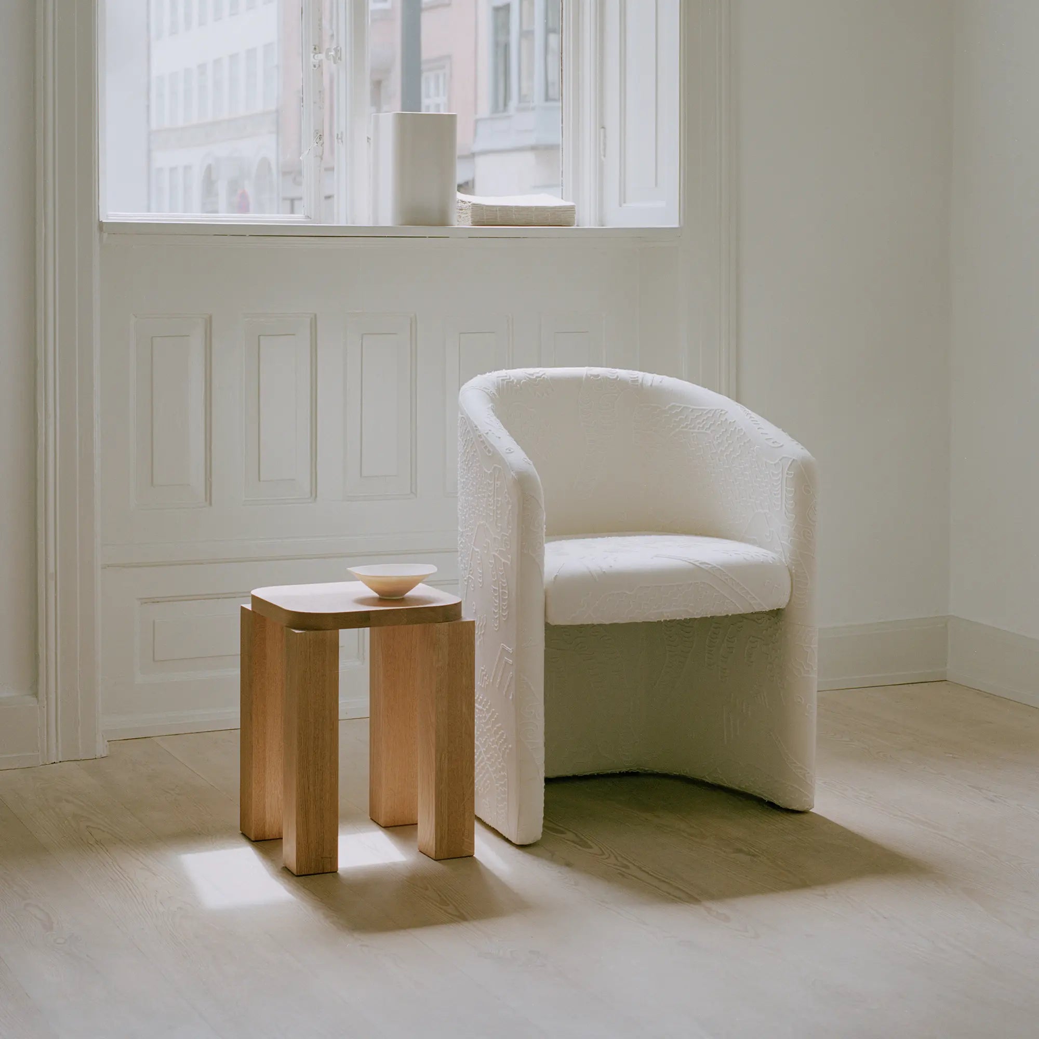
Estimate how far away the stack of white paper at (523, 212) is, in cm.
328.1
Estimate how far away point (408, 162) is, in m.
3.199
